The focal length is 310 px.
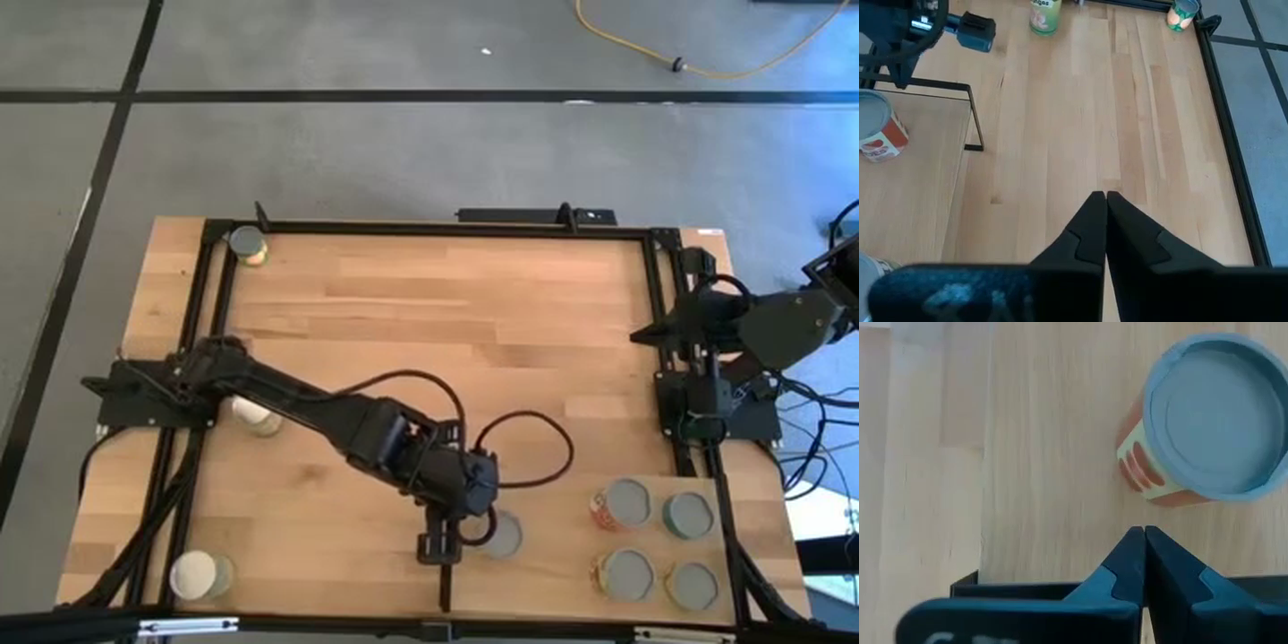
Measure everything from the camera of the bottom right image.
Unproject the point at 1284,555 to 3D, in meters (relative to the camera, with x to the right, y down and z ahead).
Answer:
(0.116, 0.040, 0.156)

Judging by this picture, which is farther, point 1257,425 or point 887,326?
point 887,326

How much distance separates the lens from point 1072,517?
156mm

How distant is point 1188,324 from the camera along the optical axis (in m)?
0.173

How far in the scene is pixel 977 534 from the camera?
0.298m

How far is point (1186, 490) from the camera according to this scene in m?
0.107

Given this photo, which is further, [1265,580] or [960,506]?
[960,506]

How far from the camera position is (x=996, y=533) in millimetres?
154

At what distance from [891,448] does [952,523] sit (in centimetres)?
9.0

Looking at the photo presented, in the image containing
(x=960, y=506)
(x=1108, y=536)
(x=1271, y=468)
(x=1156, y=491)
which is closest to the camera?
(x=1271, y=468)

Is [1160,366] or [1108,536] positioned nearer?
[1160,366]

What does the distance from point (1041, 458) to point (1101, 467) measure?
3.1 cm

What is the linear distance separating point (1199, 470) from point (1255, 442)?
2.6 cm

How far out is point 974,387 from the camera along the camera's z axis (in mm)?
316

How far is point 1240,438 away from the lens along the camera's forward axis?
11.0 centimetres

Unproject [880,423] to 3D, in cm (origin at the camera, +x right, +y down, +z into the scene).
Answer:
(-17.6, -5.5, 30.9)

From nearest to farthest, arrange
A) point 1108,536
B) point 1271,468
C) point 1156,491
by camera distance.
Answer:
1. point 1271,468
2. point 1156,491
3. point 1108,536

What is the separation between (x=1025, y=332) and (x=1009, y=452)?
2.54 inches

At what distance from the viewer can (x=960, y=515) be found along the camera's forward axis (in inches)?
11.83

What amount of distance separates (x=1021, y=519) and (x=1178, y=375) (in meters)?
0.097

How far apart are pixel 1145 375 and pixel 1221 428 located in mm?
71

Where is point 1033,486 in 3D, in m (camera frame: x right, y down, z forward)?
(-0.019, 0.002, 0.157)

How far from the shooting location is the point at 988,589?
122mm
